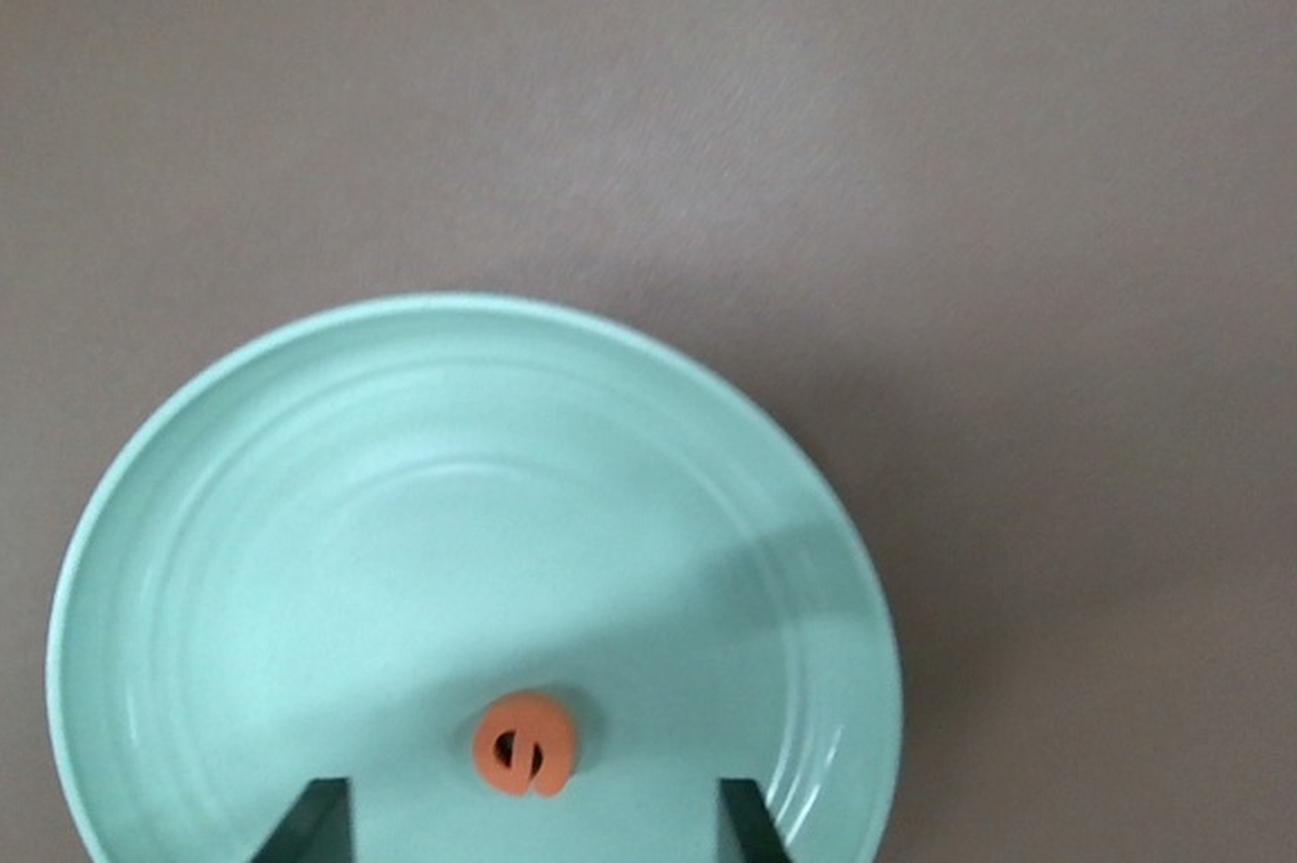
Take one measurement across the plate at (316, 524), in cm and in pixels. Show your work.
Real size ≈ 19.2 cm
Edges: (48, 655), (895, 655)
Size in the image = 895 − 48 = 847 px
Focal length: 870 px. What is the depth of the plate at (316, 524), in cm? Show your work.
Distance = focal length × real size / size in the image = 870 × 19.2 / 847 = 19.7 cm
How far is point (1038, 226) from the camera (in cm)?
19.3
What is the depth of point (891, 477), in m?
0.205
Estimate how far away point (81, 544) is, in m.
0.193
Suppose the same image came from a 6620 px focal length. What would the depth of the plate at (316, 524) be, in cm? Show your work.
Distance = focal length × real size / size in the image = 6620 × 19.2 / 847 = 150.1 cm
